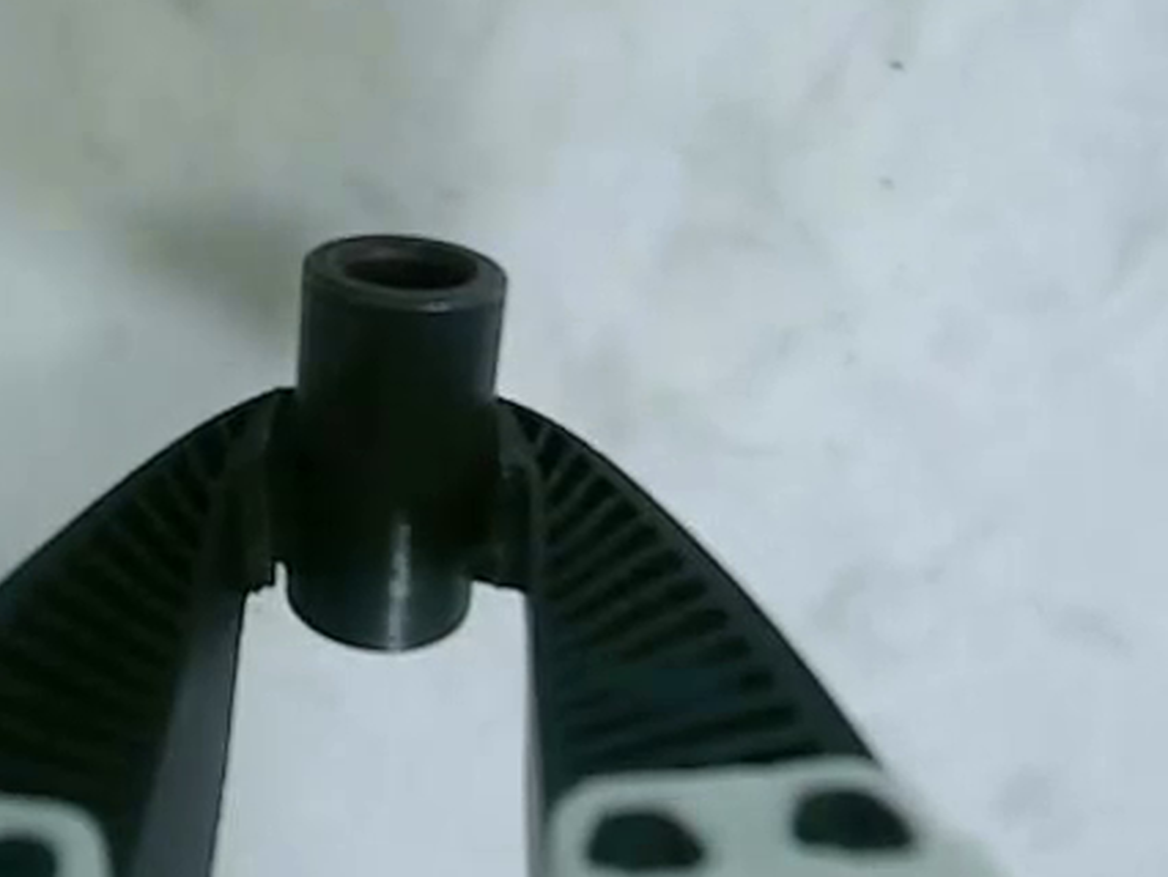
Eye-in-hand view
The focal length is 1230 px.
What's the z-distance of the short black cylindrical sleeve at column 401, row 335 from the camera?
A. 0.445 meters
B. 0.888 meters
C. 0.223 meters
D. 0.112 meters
D
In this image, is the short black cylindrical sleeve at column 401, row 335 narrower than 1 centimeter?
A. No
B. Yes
A
